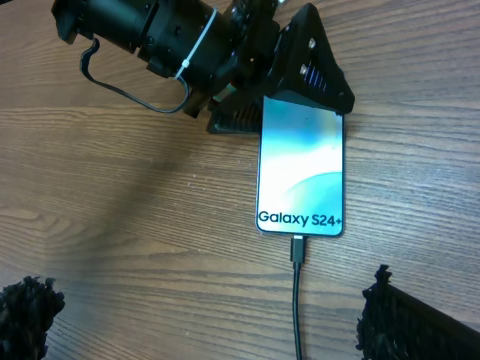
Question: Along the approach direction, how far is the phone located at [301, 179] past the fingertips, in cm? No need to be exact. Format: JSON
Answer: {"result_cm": 20}

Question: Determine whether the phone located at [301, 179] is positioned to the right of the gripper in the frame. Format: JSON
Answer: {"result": true}

